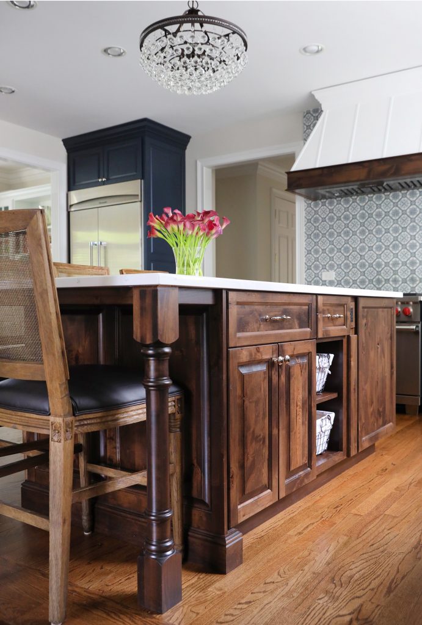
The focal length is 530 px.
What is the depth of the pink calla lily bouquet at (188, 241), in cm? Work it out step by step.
Edges: (147, 223), (229, 223)
True size ≈ 29.9 cm
Apparent size = 229 - 147 = 82 px
Distance = focal length × true size / apparent size = 530 × 29.9 / 82 = 193.3 cm
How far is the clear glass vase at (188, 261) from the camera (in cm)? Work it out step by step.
Edges: (172, 250), (204, 250)
True size ≈ 11.7 cm
Apparent size = 204 - 172 = 32 px
Distance = focal length × true size / apparent size = 530 × 11.7 / 32 = 193.8 cm
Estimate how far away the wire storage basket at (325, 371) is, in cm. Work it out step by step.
Edges: (320, 353), (320, 393)
True size ≈ 17.5 cm
Apparent size = 393 - 353 = 40 px
Distance = focal length × true size / apparent size = 530 × 17.5 / 40 = 231.9 cm
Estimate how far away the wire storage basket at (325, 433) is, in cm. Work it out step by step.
Edges: (323, 410), (321, 454)
True size ≈ 18.9 cm
Apparent size = √((323 - 321)² + (454 - 410)²) = 44 px
Distance = focal length × true size / apparent size = 530 × 18.9 / 44 = 227.7 cm
